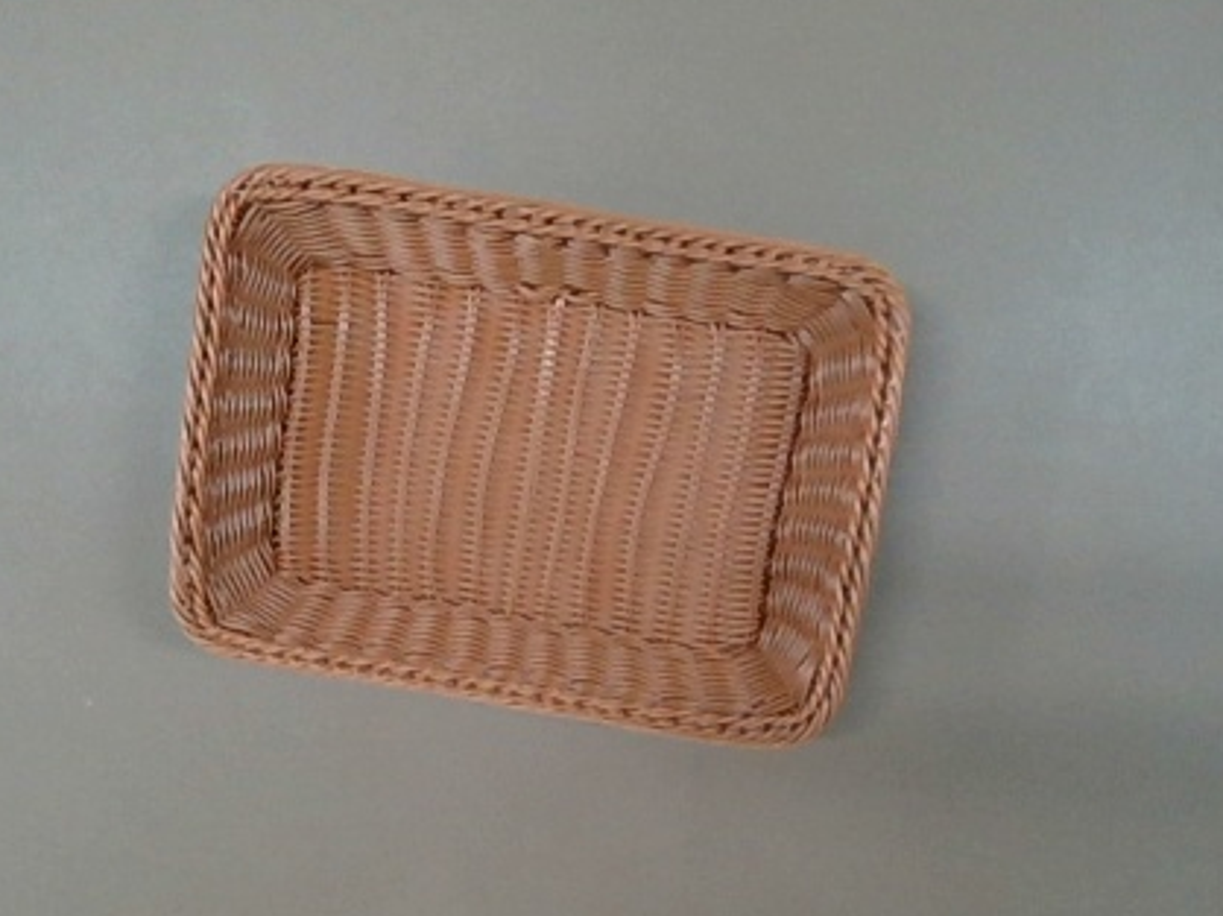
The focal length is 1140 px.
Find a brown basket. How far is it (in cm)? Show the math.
Pixel: (525, 455)
Opposite edges: (189, 397), (876, 513)
Size in the image = √((876 − 189)² + (513 − 397)²) = 697 px
Physical size ≈ 34.3 cm
Depth = focal length × physical size ÷ size in the image = 1140 × 34.3 ÷ 697 = 56.1 cm
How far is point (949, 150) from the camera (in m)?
0.59
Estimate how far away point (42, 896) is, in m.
0.67
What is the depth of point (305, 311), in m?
0.61
